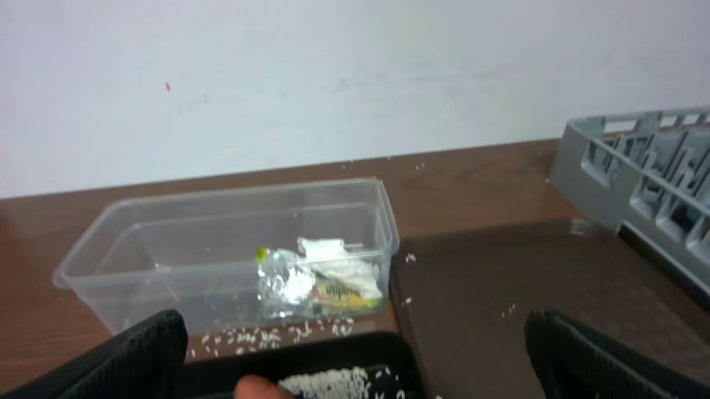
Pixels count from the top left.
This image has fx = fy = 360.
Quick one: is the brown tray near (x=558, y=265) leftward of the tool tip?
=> no
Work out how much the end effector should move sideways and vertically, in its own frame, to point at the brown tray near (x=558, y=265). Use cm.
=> right by 24.2 centimeters; down by 18.8 centimeters
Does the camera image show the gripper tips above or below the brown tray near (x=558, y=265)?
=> below
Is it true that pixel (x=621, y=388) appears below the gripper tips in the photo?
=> yes
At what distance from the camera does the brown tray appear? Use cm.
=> 43.1 centimeters
